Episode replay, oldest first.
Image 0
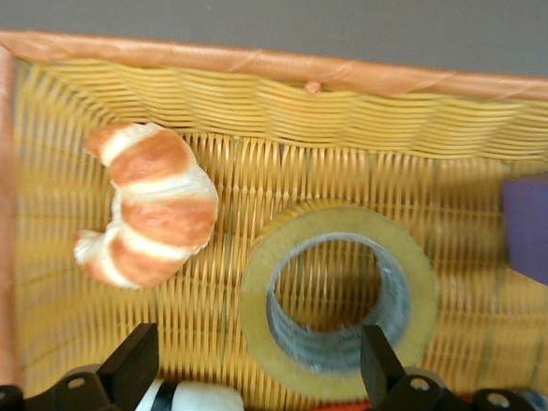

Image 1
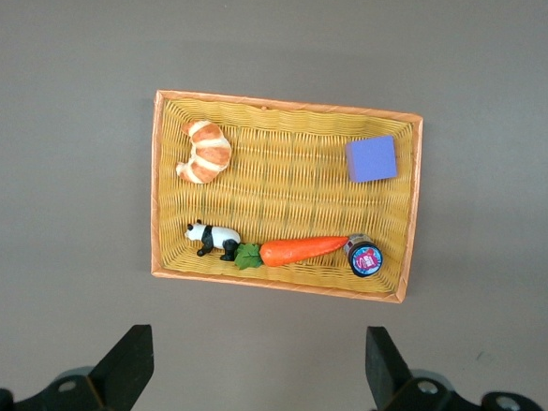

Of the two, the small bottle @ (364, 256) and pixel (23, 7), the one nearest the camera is the small bottle @ (364, 256).
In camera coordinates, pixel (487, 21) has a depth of fifty-six centimetres.
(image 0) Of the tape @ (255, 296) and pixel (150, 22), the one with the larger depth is pixel (150, 22).
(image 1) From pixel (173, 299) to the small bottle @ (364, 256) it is thirty-four centimetres.
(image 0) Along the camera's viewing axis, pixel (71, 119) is twenty-one centimetres out.
